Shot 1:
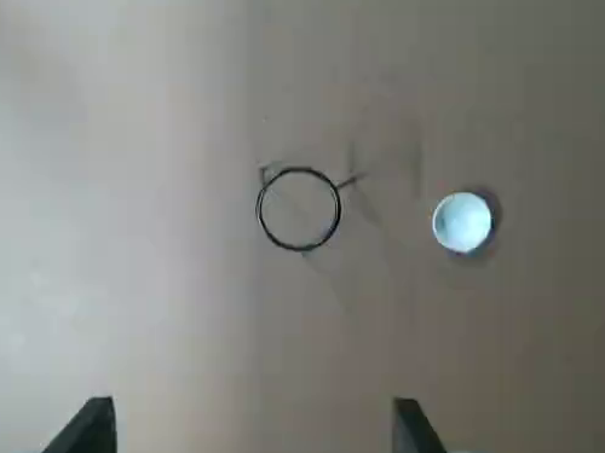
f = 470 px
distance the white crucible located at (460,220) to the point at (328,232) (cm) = 15.5
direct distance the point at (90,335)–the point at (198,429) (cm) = 19.3
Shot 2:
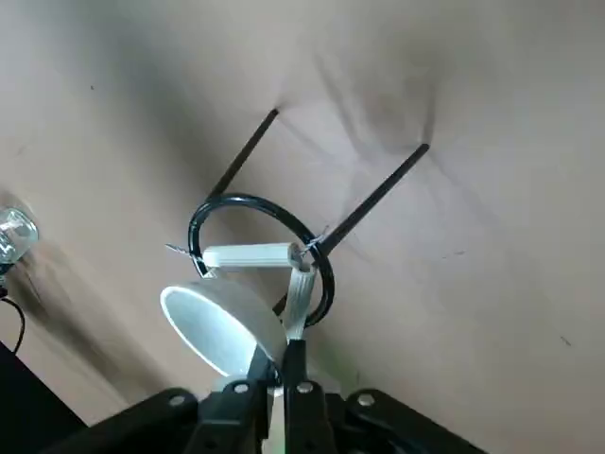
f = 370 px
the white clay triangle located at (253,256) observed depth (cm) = 16.7
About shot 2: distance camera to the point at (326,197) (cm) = 29.2
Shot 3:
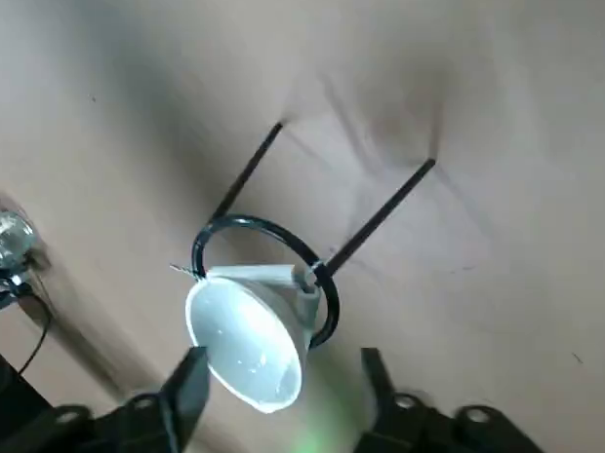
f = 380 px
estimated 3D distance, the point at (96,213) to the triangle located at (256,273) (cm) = 35.5
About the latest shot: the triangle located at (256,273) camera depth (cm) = 16.5
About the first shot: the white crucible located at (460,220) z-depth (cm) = 55.8
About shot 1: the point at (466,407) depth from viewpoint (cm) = 59.5
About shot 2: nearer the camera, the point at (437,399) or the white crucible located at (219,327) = white crucible located at (219,327)
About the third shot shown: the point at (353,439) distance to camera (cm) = 46.2
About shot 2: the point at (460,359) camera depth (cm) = 32.6
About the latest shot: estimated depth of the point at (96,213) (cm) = 44.1
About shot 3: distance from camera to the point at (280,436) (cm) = 54.1
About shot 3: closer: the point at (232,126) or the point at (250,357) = point at (250,357)
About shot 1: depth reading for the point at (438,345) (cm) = 58.8
